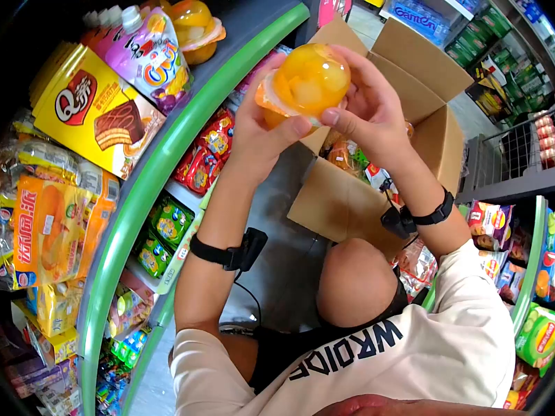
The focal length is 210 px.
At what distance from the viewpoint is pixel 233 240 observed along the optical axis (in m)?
0.283

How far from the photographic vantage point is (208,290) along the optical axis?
26.7 centimetres

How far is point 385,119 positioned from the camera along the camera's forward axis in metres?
0.182

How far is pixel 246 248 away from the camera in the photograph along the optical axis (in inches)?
12.41

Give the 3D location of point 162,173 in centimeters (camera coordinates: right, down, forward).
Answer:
(-16.3, -4.8, 26.8)

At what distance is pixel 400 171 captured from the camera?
0.217 metres

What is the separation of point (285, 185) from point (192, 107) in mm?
480

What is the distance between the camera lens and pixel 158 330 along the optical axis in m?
0.507

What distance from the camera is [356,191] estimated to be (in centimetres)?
45.0

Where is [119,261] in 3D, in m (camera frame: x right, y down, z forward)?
(-0.238, 0.082, 0.249)

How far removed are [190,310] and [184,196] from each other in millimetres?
276

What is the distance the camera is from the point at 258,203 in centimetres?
70.6

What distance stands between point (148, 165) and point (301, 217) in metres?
0.342

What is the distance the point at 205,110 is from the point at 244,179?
137 millimetres

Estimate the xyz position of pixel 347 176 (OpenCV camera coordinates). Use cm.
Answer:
(15.5, -6.9, 44.8)

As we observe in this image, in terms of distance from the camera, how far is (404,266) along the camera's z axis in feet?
1.978

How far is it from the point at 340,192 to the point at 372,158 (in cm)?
25.5
